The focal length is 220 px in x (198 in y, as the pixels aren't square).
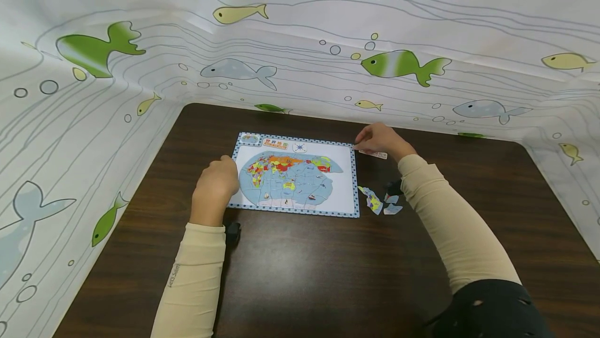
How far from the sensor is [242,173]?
501 mm

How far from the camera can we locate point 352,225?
461 mm

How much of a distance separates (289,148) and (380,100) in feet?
0.85

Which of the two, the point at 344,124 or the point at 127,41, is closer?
the point at 127,41

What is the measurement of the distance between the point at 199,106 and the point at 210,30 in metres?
0.28

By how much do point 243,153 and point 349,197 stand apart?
0.905ft

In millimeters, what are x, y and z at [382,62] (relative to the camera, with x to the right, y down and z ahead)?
(165, -235, 432)

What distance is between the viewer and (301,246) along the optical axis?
0.42m

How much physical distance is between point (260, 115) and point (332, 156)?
0.28 metres

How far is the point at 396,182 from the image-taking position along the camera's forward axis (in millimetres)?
450

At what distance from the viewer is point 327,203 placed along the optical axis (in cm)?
47.8

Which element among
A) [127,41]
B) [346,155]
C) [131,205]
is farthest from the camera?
[346,155]

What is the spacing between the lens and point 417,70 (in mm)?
449

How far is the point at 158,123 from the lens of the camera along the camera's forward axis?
50.1 cm

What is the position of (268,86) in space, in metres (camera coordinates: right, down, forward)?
(-0.076, -0.217, 0.522)

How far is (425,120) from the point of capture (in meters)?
0.58

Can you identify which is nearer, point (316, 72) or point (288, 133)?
point (316, 72)

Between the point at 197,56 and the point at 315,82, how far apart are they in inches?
9.85

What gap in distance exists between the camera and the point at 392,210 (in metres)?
0.49

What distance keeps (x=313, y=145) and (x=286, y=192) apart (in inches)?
6.39

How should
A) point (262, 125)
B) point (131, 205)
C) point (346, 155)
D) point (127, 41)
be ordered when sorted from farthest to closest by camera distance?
point (262, 125)
point (346, 155)
point (131, 205)
point (127, 41)

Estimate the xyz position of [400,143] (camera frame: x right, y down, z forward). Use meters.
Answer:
(0.197, -0.055, 0.424)

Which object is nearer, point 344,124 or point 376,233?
point 376,233
